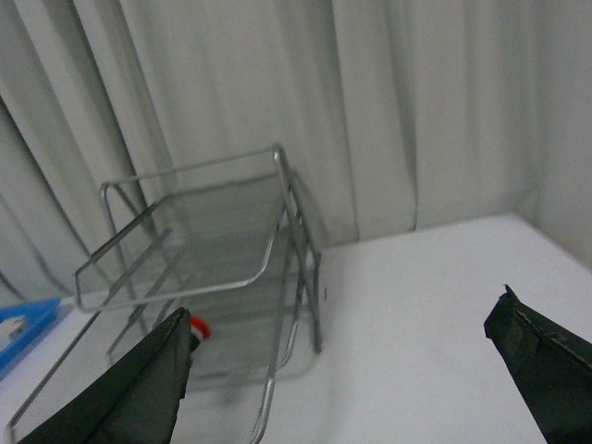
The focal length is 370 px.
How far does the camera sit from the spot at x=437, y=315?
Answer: Somewhere near 0.504m.
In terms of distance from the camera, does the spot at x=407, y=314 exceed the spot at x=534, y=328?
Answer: yep
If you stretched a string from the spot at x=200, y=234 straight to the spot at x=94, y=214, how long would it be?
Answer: Approximately 0.218m.
